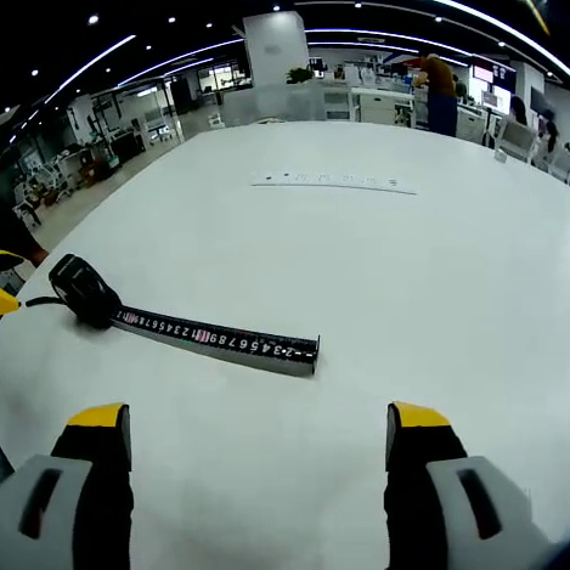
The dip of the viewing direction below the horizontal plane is 47°.
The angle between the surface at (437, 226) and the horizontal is 0°.
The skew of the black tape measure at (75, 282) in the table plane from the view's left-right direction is 7°.
